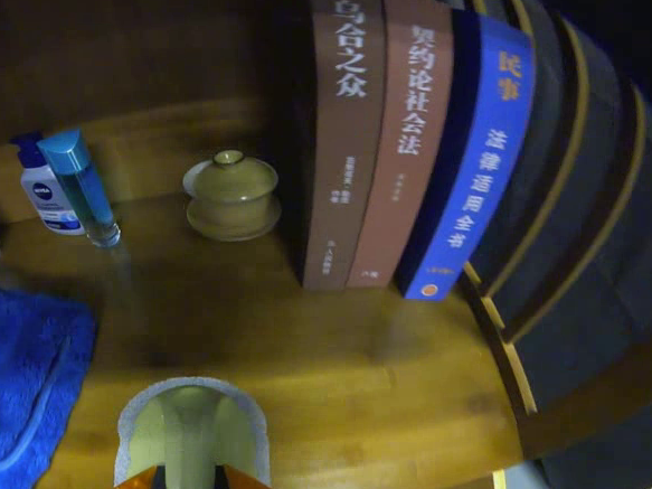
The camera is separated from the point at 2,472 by 11.3 cm.
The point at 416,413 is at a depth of 23.0 cm.
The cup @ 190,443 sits 10.9 cm from the camera.
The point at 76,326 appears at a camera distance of 21.4 cm.
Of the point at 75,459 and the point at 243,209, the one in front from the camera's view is the point at 75,459.
